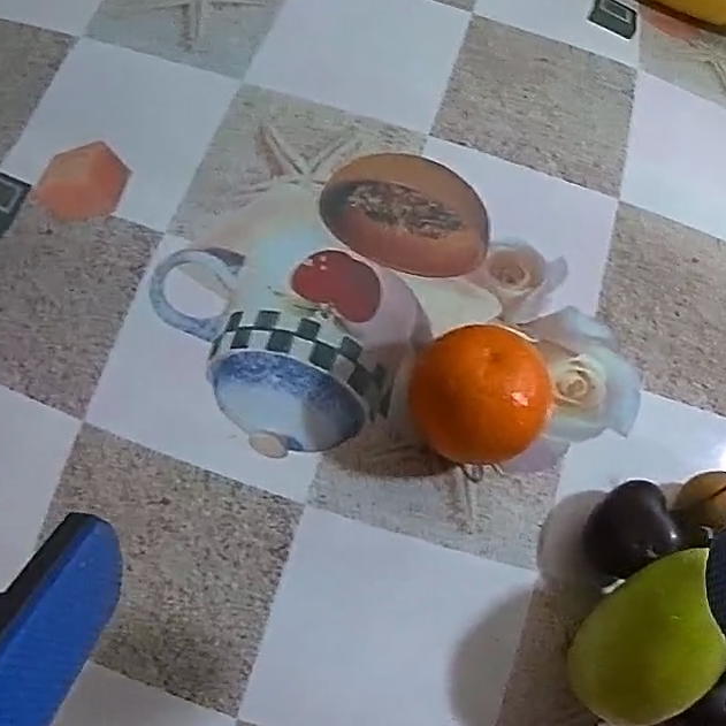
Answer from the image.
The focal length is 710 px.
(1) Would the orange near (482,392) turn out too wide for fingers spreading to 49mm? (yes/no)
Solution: no
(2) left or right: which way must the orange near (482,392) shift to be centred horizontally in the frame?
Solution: left
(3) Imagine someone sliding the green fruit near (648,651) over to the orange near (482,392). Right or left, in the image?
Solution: left
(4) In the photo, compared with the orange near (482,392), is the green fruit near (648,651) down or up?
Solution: down
